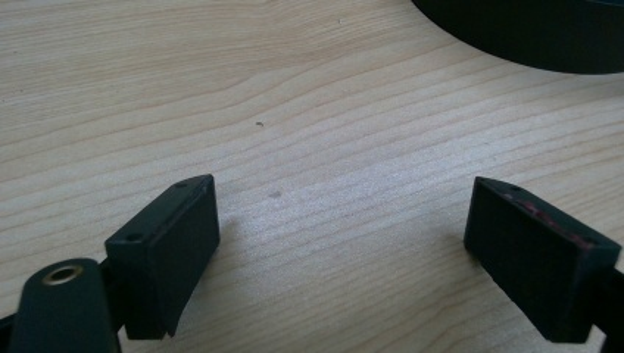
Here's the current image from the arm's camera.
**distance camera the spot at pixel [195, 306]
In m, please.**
0.097 m

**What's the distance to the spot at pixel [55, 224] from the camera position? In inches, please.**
4.2 in

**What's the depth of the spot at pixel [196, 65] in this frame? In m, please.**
0.141 m

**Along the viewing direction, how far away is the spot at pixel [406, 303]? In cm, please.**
9.8 cm

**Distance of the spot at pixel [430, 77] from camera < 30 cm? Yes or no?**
yes

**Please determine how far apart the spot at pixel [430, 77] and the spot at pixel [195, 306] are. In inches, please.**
5.1 in

